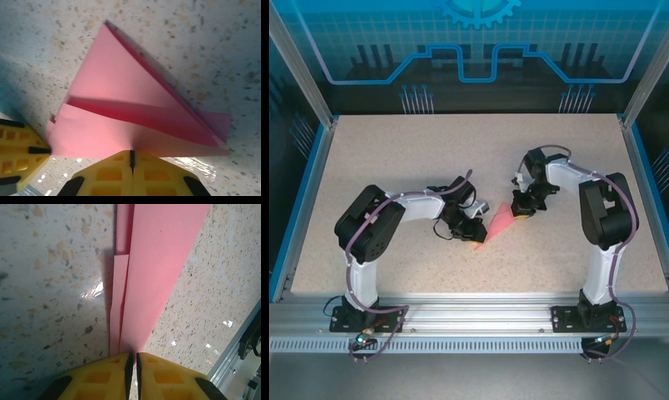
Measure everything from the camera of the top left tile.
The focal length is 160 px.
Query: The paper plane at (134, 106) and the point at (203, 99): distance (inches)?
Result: 1.3 inches.
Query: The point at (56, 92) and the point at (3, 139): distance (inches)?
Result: 3.0 inches.
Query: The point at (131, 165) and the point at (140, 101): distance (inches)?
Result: 1.2 inches.
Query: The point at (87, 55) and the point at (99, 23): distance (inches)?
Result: 0.8 inches.
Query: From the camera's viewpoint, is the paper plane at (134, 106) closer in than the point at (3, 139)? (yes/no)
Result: Yes.
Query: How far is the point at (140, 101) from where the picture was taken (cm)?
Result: 8.2 centimeters.
